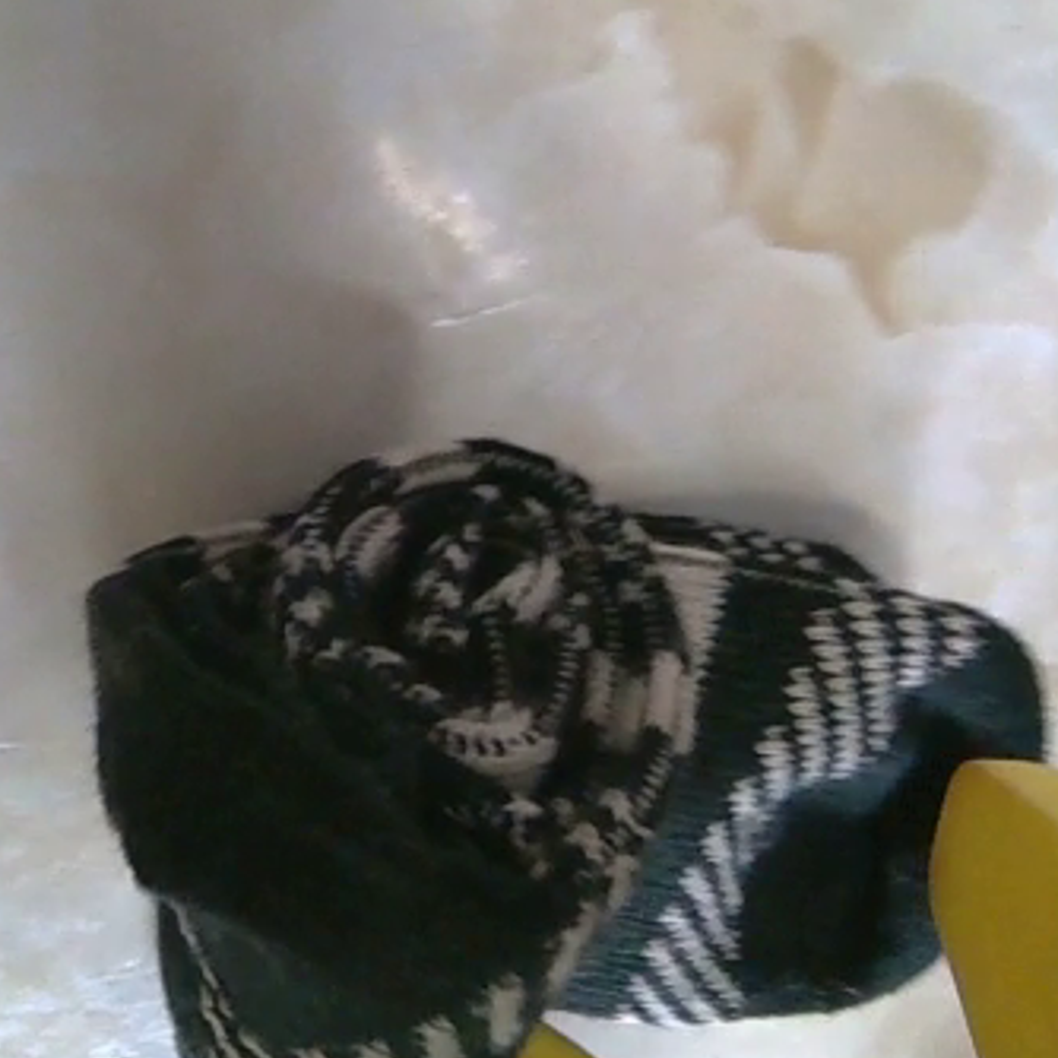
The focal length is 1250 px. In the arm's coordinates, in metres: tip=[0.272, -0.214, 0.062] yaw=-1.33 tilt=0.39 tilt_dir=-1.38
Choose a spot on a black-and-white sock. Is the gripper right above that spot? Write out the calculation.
Black-and-white sock: at (470, 745)
Where the gripper would land: (379, 817)
Gap right in the image: about 0.007 m
Gap up in the image: about 0.004 m
Image right, in the arm's axes = (cos(yaw), sin(yaw)) = (cos(-1.33), sin(-1.33)) = (0.238, -0.971)
Image up, in the arm's axes = (-sin(yaw), cos(yaw)) = (0.971, 0.238)
Move = gap right * image right + gap up * image up = 0.007 * (0.238, -0.971) + 0.004 * (0.971, 0.238) = (0.006, -0.006) m
Goal = tip + move = (0.272, -0.214) + (0.006, -0.006) = (0.278, -0.220) m
Distance to move = sqrt(0.006^2 + (-0.006)^2) = 0.008 m
Lined up (within 0.02 m)? 0.008 < 0.02, so yes
